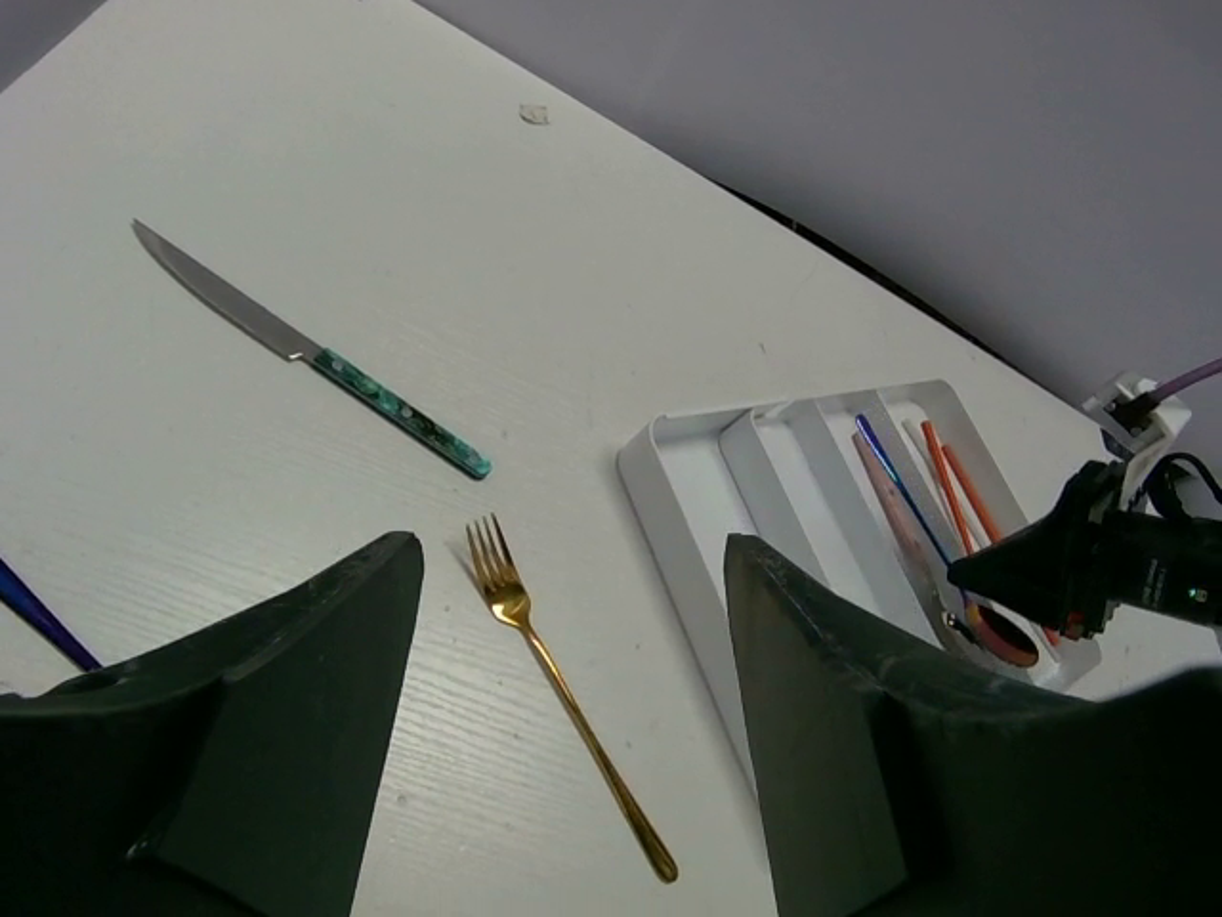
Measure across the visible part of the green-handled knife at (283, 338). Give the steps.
True size ≈ 22.5 cm
Edges: (140, 242), (486, 474)
Apparent size = √((486 - 140)² + (474 - 242)²) = 417 px
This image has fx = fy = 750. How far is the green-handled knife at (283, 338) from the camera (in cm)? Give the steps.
Distance = focal length × true size / apparent size = 750 × 22.5 / 417 = 40.5 cm
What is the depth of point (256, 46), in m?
0.504
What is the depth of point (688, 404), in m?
0.548
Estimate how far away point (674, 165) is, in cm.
67.5
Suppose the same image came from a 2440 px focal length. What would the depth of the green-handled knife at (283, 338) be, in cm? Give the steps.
Distance = focal length × true size / apparent size = 2440 × 22.5 / 417 = 131.7 cm
